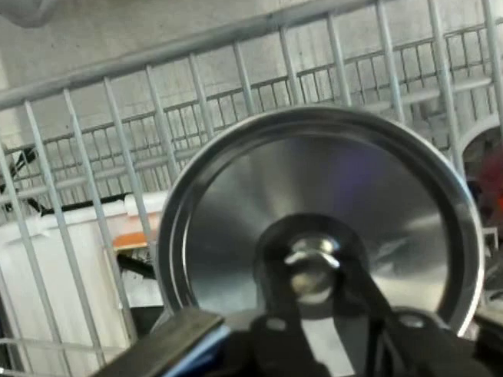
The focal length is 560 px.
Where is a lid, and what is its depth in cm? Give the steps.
Pixel: (307, 162)
Edges: (167, 201), (480, 228)
Span in pixels = sqrt((480 - 167)^2 + (228 - 201)^2) = 314 px
Actual span ≈ 9.9 cm
Depth = focal length * actual span / span in pixels = 560 * 9.9 / 314 = 17.7 cm
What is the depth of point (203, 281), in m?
0.19
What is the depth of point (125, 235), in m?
0.69
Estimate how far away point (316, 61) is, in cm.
92.4
